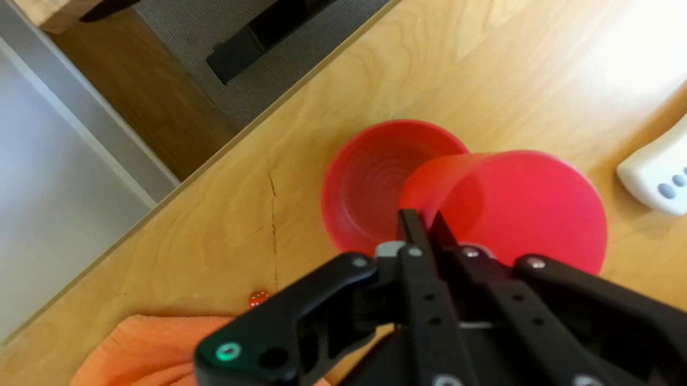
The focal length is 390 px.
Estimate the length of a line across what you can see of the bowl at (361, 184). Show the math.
Actual size ≈ 10.7 cm
Edge pixels: (331, 240), (426, 122)
Size in the image = sqrt((426 - 331)^2 + (240 - 122)^2) = 151 px
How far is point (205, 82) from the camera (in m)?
1.08
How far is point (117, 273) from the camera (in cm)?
34.3
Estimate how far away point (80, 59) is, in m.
1.06
